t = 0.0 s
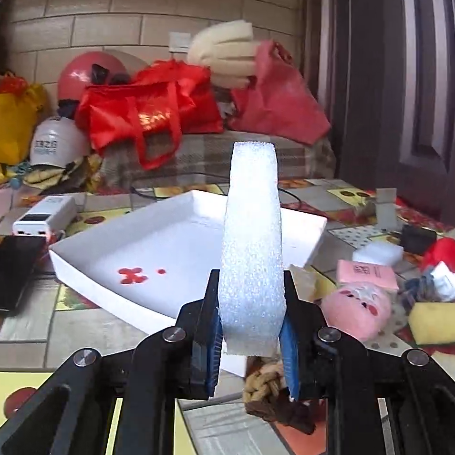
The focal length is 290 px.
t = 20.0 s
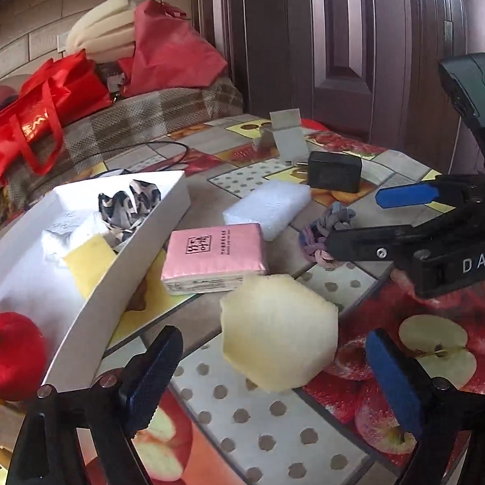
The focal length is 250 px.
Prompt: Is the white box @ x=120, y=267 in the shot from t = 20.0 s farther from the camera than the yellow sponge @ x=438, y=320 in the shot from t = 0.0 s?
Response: No.

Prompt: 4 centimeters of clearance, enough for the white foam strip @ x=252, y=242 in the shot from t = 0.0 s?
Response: Yes.

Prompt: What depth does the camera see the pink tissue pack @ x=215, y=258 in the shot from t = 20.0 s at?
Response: 16.3 centimeters.

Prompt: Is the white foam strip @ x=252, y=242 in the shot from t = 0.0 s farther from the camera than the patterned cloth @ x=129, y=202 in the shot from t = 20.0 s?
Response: No.

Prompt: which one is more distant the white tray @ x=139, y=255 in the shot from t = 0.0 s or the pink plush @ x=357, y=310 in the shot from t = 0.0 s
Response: The white tray.

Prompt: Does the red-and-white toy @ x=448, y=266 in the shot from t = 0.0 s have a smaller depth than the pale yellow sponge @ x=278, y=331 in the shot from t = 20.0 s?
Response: No.

